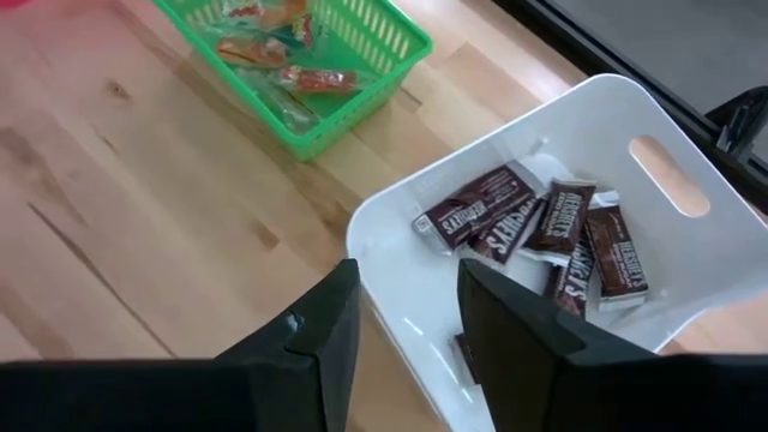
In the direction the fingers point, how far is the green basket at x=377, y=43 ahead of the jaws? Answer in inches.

about 7.9 in

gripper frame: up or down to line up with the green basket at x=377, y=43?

up

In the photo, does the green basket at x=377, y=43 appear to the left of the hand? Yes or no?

yes

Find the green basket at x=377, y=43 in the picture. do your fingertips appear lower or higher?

lower

